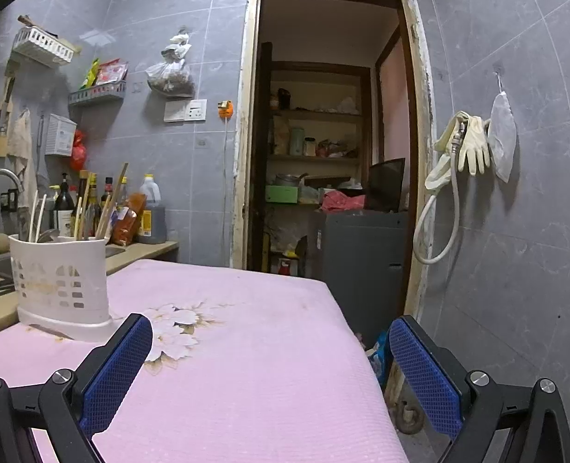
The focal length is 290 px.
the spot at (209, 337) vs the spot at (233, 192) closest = spot at (209, 337)
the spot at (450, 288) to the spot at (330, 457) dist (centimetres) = 100
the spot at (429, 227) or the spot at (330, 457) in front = spot at (330, 457)
